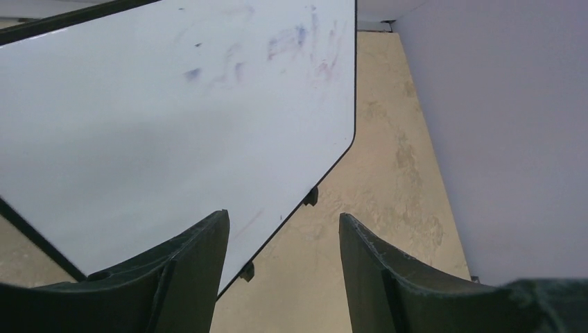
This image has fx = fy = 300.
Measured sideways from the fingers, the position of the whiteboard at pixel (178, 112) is 8 centimeters to the left.
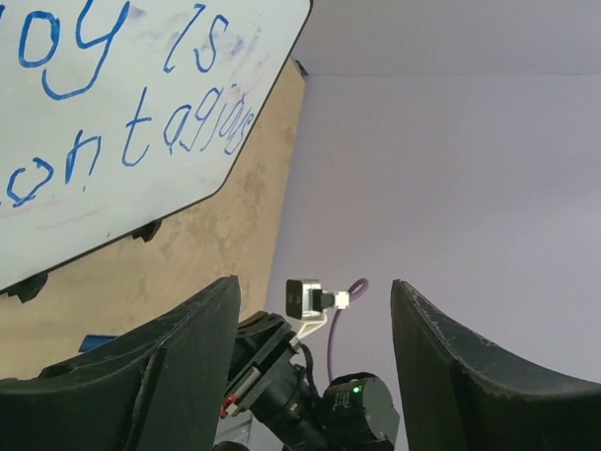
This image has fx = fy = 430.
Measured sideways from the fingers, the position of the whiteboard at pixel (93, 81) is 15 centimeters to the left.
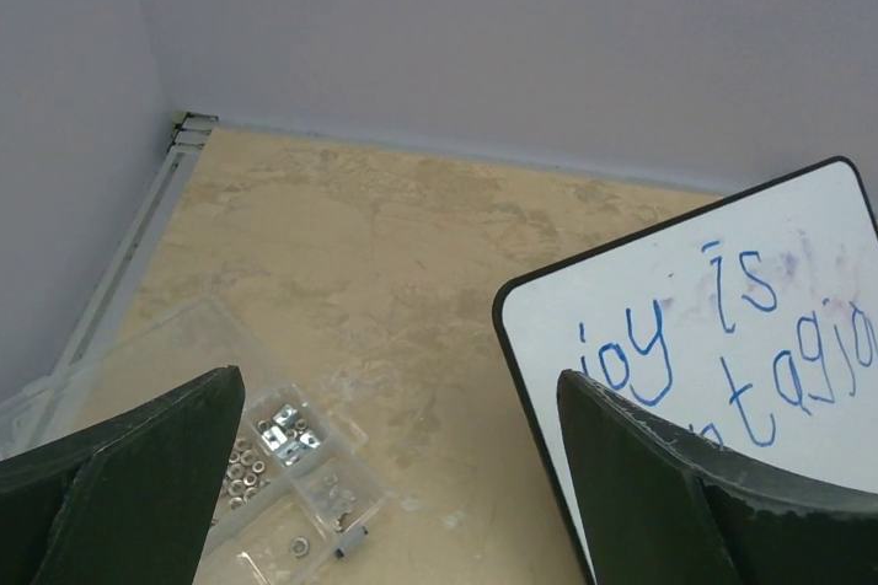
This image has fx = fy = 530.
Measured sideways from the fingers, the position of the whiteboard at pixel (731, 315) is 25 centimeters to the right.
